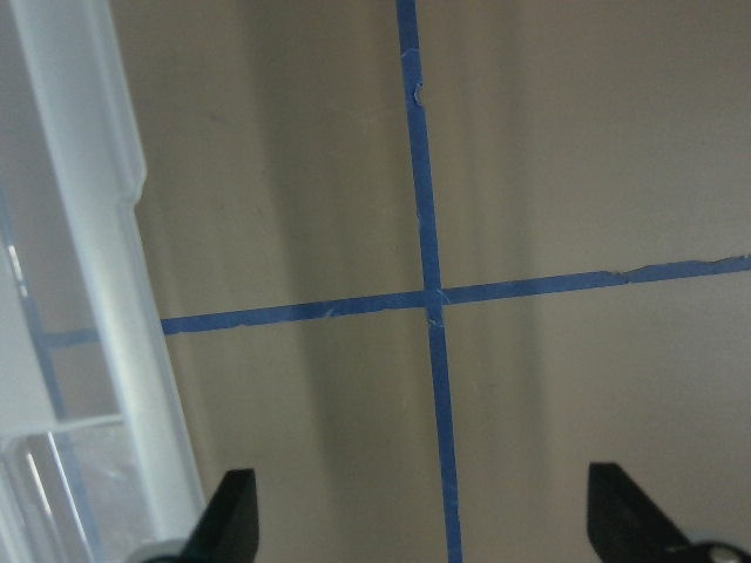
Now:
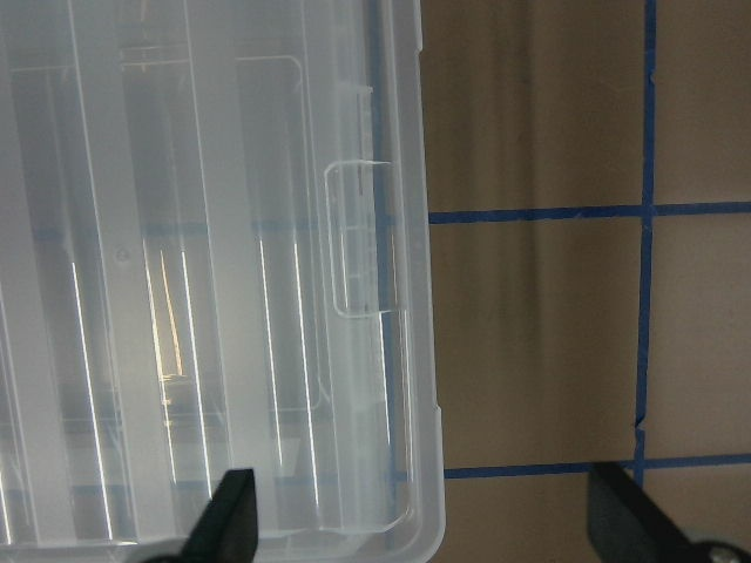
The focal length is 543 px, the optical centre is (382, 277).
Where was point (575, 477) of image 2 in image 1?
out of view
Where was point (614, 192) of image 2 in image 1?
[379, 276]
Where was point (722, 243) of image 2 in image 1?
[552, 335]
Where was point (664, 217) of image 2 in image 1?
[461, 305]
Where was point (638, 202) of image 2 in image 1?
[419, 286]
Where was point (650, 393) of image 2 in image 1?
[467, 539]
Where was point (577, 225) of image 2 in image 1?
[330, 327]
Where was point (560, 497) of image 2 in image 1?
out of view
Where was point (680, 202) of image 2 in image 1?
[482, 282]
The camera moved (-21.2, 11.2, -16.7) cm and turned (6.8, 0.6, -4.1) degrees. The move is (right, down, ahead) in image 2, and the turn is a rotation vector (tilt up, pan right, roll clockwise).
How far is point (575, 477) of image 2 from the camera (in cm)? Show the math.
Same point in image 1: out of view, so can't triangulate
Depth ≈ 51.7 cm
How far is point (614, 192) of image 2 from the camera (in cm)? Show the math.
Same point in image 1: (379, 276)
Lens distortion: small
With the camera's turn undone = (379, 276) rotated by (-6.8, -0.6, 4.1) degrees = (371, 340)
Parallax in x = 371 − 614 = -243 px
Pixels from centre = 371 − 382 = -11 px
Depth = (focal length × move right − pixels from centre × move ahead) ÷ parallax = (543 × (-21.2) − (-11) × (-16.7)) ÷ (-243) = (-11511.6 − 183.7) ÷ (-243) = -11695.3 ÷ (-243) = 48.1 cm
